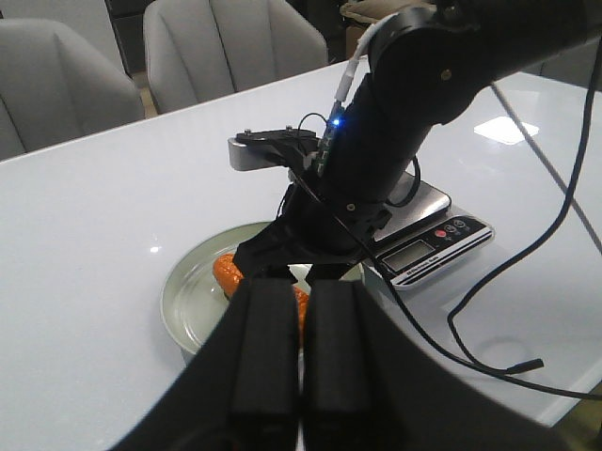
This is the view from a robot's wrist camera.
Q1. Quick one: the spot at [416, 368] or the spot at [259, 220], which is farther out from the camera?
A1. spot at [259, 220]

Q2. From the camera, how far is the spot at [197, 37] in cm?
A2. 117.5

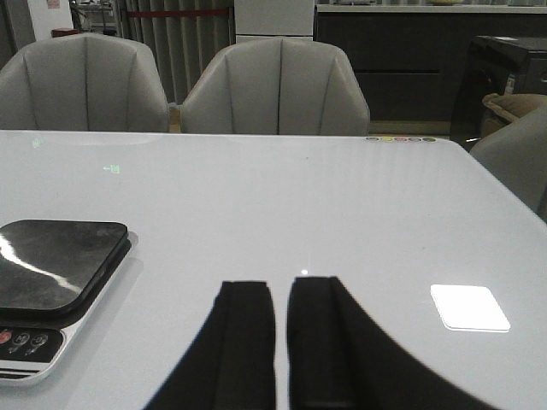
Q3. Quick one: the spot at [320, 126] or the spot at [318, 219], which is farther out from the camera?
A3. spot at [320, 126]

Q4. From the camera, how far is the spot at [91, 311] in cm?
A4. 35.6

